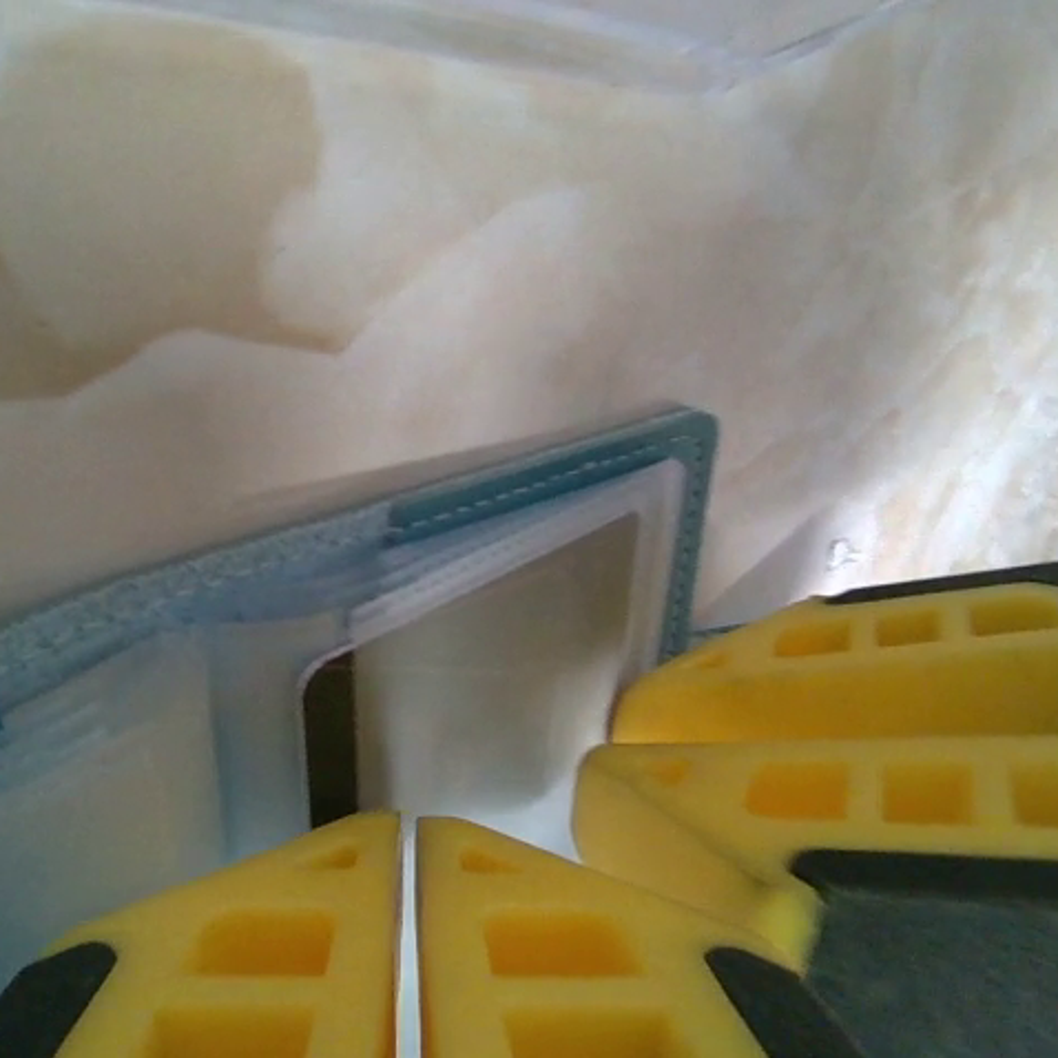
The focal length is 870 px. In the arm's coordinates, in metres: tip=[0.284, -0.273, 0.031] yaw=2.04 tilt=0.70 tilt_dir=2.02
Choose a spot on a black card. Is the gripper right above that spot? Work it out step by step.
Black card: pixel (330, 742)
Where the gripper would land: (342, 792)
Gap right in the picture ≈ -0.001 m
Gap up in the picture ≈ 0.007 m
Picture right, in the arm's axes = (cos(yaw), sin(yaw)) = (cos(2.04), sin(2.04)) = (-0.452, 0.892)
Picture up, in the arm's axes = (-sin(yaw), cos(yaw)) = (-0.892, -0.452)
Move = gap right × picture right + gap up × picture up = -0.001 × (-0.452, 0.892) + 0.007 × (-0.892, -0.452) = (-0.006, -0.004) m
Target = tip + move = (0.284, -0.273) + (-0.006, -0.004) = (0.278, -0.277) m
Distance to move = √((-0.006)² + (-0.004)²) = 0.007 m
Lined up (within 0.02 m)? 0.007 < 0.02, so yes
